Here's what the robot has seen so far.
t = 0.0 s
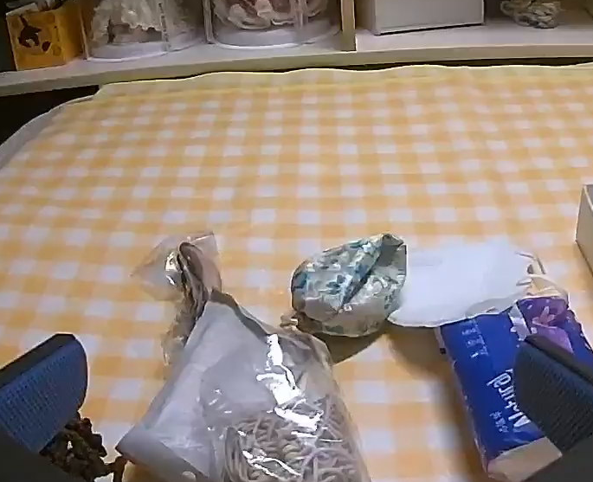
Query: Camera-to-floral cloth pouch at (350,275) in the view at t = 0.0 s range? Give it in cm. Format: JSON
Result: {"result_cm": 42.3}
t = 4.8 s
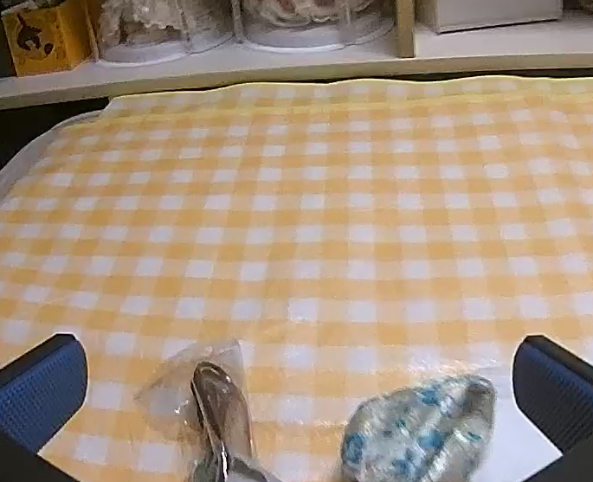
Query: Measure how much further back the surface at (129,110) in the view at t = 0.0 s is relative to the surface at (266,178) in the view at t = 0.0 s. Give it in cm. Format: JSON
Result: {"result_cm": 14.3}
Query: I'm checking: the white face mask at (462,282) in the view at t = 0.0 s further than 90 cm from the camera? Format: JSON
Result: {"result": false}
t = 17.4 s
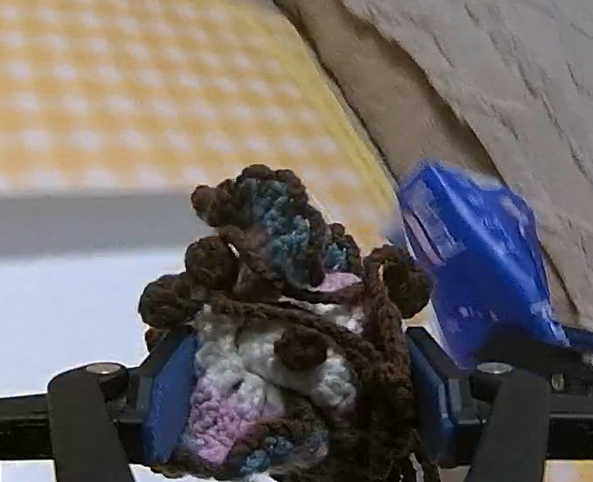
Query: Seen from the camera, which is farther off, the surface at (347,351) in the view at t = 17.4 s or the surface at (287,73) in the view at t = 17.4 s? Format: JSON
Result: {"result": "surface at (287,73) in the view at t = 17.4 s"}
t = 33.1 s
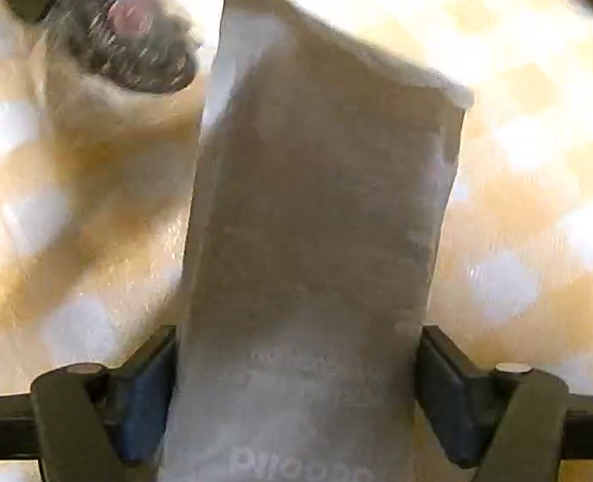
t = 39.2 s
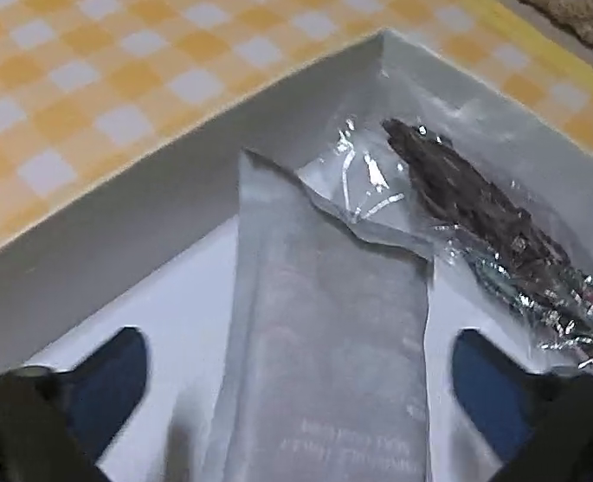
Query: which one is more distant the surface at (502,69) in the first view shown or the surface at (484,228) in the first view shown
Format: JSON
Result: {"result": "surface at (502,69) in the first view shown"}
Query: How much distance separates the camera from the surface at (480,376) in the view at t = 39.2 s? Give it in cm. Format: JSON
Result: {"result_cm": 12.4}
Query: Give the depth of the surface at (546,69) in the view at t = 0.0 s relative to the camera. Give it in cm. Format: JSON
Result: {"result_cm": 78.1}
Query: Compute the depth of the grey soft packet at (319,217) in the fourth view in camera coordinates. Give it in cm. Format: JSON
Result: {"result_cm": 12.9}
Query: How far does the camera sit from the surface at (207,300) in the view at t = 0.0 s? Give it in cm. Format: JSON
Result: {"result_cm": 43.2}
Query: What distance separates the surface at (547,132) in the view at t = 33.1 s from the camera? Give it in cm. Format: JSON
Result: {"result_cm": 21.0}
